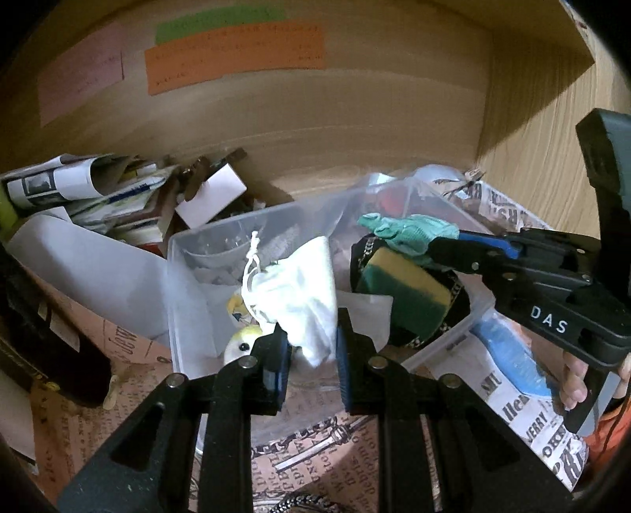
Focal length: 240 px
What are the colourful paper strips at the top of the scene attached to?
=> They are on the wooden panel at the back.
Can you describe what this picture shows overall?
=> Black gripper jaws hold a white cloth item over a clear plastic bin of assorted things, with another gripper at the right and a wooden panel behind.
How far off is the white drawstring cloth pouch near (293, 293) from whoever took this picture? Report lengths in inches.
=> It's 4.4in away.
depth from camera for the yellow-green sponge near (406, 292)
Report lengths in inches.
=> Depth: 5.9in.
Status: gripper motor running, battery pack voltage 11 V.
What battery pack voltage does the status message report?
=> The reported battery pack voltage is 11 V.
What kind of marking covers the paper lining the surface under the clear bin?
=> It is covered in printed newspaper-style text and pictures.
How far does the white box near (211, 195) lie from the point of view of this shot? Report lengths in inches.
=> It's about 8.5in away.
